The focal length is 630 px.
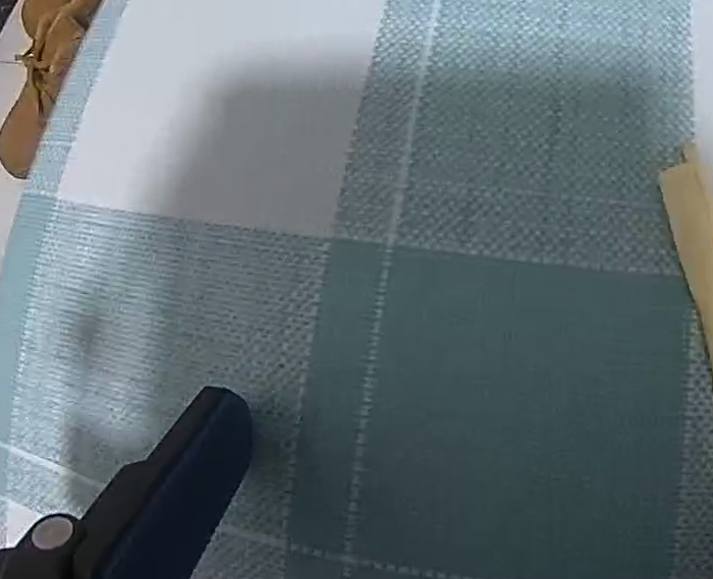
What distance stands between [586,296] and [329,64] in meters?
0.076

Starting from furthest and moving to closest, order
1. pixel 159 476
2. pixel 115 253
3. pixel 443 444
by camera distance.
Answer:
pixel 115 253
pixel 443 444
pixel 159 476

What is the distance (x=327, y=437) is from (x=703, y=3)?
5.04 inches

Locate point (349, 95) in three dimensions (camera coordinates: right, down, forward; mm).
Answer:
(-2, -42, 134)

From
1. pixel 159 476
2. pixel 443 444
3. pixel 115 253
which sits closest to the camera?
pixel 159 476

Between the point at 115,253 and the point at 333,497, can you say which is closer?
the point at 333,497

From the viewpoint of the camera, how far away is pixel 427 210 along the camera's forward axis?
0.408 ft

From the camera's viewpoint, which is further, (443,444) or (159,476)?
(443,444)

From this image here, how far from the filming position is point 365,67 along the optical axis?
0.134 metres

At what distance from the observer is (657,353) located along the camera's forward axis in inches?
4.24

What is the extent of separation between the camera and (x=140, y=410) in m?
0.129

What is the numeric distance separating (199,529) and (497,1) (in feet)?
0.410

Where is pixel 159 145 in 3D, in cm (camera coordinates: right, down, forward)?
(-4.8, -3.2, 14.2)

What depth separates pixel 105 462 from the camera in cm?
12.9

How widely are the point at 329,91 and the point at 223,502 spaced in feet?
0.288

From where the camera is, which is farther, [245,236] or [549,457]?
[245,236]

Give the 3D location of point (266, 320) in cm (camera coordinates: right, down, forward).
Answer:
(-1.8, 0.6, 12.7)

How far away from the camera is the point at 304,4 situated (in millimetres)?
142

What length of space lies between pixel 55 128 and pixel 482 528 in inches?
5.50

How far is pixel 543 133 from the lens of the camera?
0.400ft

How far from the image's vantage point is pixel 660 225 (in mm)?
112

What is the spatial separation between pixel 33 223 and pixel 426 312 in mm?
103

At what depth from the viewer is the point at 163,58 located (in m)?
0.148
